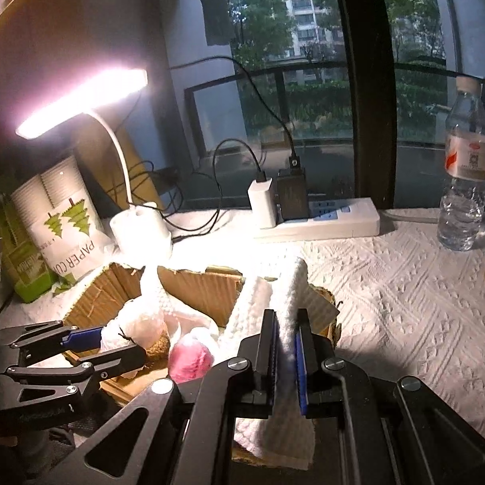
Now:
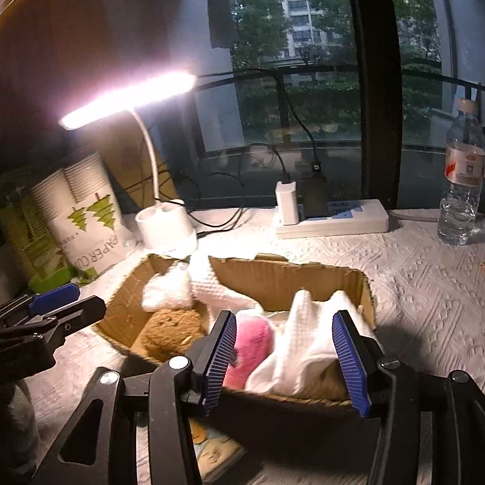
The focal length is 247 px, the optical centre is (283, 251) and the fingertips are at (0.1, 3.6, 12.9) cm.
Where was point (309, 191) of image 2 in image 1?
[287, 190]
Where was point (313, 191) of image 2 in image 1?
[292, 190]
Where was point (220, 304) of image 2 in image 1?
[170, 320]
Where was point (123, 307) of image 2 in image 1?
[84, 318]
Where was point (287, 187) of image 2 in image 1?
[262, 186]
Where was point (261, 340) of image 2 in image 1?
[195, 370]
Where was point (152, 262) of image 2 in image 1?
[114, 271]
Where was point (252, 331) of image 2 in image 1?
[185, 359]
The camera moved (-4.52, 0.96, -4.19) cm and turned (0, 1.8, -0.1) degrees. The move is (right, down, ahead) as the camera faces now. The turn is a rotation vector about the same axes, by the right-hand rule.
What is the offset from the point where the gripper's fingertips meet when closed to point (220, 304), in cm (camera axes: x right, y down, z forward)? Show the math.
Match in image 1: (170, 320)
Lens distortion: too large to triangulate
Depth by eye ≈ 24.4 cm
Right of the camera ≈ -6.5 cm
Down from the camera ≈ 5.5 cm
From the fingertips = (right, down, depth) - fingertips = (-6.5, 5.5, 24.4) - (0.1, 3.6, 12.9) = (-6.6, 1.9, 11.5) cm
Between the fingers? no
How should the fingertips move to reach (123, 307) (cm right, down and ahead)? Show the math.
Match in image 1: (84, 318)
Lens distortion: too large to triangulate
Depth by eye ≈ 23.9 cm
Right of the camera ≈ -18.7 cm
Down from the camera ≈ 6.7 cm
From the fingertips = (right, down, depth) - fingertips = (-18.7, 6.7, 23.9) - (0.1, 3.6, 12.9) = (-18.8, 3.1, 11.0) cm
Between the fingers? no
